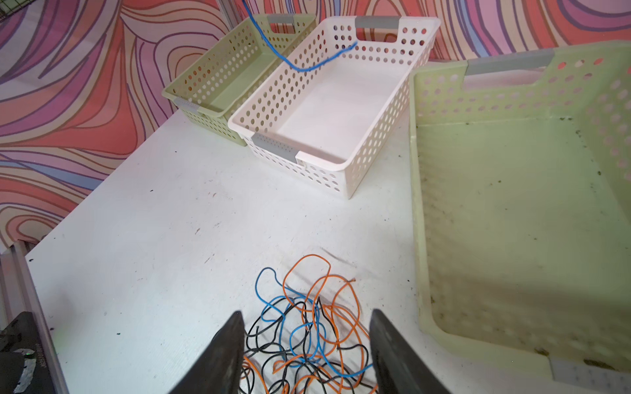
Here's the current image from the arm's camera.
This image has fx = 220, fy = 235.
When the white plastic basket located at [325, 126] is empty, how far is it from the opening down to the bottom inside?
Approx. 79 mm.
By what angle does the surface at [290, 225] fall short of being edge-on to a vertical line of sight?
Approx. 90 deg.
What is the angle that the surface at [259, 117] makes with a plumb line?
Approx. 3 deg.
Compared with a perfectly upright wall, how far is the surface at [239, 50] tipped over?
Approx. 2 deg.
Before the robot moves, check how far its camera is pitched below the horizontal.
Approx. 56 deg.
